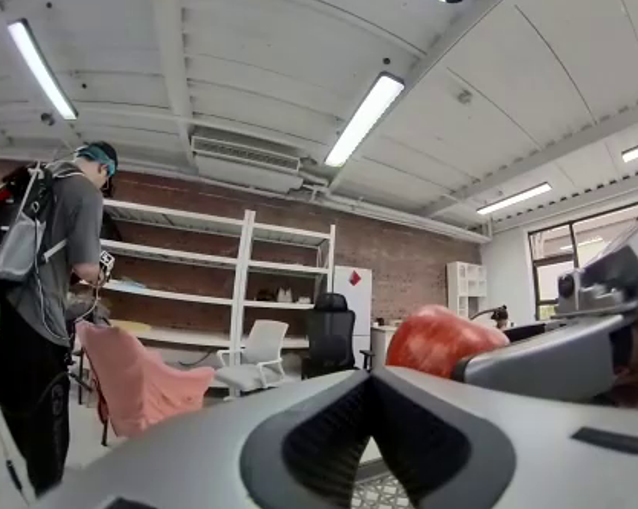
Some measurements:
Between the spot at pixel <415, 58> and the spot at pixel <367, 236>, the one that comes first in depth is the spot at pixel <415, 58>.
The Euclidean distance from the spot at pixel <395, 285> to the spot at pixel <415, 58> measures 10 ft.
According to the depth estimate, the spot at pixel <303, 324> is 10 ft from the camera.
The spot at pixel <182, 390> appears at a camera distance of 4 ft.
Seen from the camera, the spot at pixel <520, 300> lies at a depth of 11 ft.
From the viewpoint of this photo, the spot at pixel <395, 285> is 12 ft away.
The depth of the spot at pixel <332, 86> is 6 ft.
